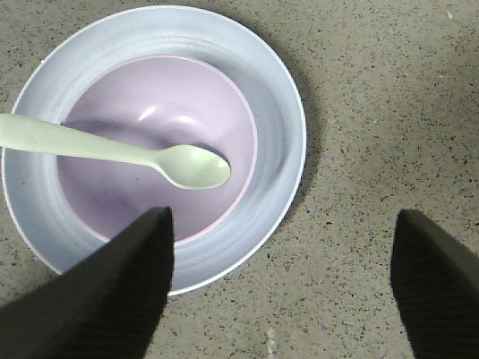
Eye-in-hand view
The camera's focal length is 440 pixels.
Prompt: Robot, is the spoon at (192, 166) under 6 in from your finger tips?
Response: No.

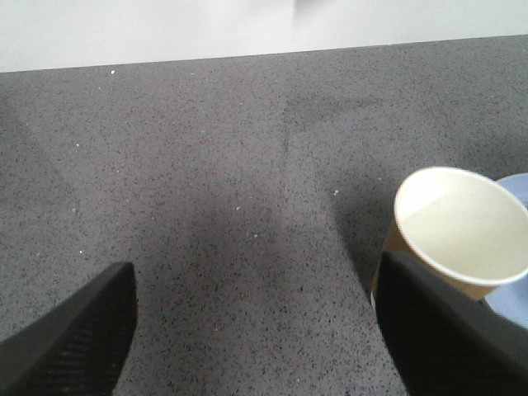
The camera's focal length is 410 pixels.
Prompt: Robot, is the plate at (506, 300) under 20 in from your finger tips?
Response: Yes.

